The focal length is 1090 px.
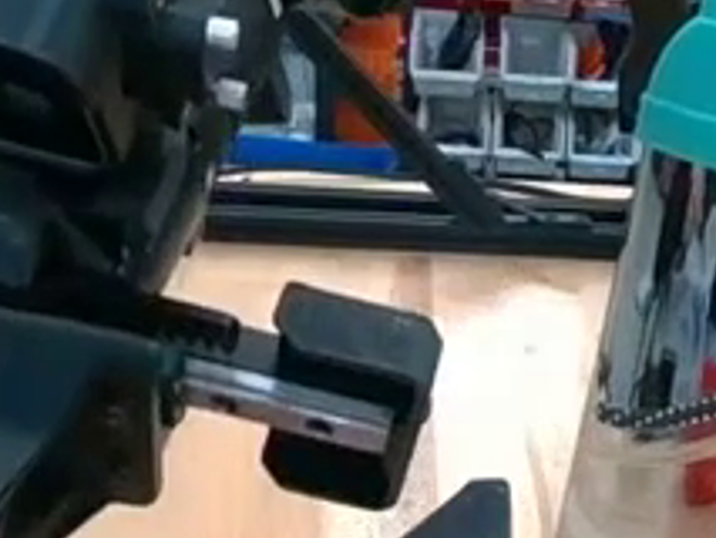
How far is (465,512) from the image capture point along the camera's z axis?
0.310 feet

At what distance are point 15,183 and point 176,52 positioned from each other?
0.045 meters

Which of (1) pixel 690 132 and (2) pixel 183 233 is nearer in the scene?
(2) pixel 183 233

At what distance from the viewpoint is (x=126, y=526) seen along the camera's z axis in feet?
1.457

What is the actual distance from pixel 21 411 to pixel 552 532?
0.281 meters

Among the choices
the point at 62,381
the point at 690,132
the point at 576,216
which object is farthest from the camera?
the point at 576,216

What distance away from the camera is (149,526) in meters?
0.444

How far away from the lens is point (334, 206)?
77.9cm

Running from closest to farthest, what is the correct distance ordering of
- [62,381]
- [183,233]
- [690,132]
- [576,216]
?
[62,381], [183,233], [690,132], [576,216]

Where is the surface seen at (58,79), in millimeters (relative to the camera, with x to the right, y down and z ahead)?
(-48, -31, 193)

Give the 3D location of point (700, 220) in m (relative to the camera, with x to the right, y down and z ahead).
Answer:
(0.100, -0.014, 0.309)

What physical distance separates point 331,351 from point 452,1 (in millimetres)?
2194

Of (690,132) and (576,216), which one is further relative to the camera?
(576,216)

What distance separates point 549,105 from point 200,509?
1.950 metres

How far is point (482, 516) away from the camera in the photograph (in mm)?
93

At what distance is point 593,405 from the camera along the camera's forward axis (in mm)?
367

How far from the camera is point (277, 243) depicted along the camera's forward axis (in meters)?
0.749

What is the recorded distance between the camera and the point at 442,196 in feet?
2.420

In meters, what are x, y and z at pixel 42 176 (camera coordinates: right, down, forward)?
(-0.059, -0.017, 0.222)

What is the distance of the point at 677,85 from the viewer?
309 mm

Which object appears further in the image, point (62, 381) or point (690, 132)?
point (690, 132)

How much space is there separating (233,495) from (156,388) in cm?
26.1

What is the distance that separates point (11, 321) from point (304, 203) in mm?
575
